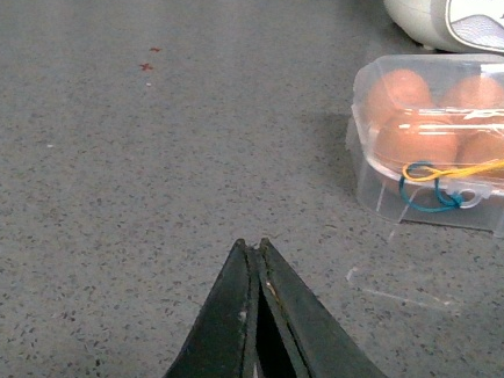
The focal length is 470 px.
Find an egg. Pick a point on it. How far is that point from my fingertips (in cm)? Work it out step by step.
Where the fingertips would meet: pixel (244, 256), depth ≈ 10.2 cm
Egg: pixel (402, 91), depth ≈ 27.7 cm
Ahead = object depth - fingertip depth = 27.7 - 10.2 = 17.5 cm
Right of the fingertips ≈ 11.0 cm
Down from the fingertips ≈ -6.2 cm
Distance = √(ahead² + right² + down²) = √(17.5² + 11.0² + (-6.2)²) = 21.6 cm
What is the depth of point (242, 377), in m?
0.06
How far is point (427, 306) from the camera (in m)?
0.21
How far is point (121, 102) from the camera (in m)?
0.37
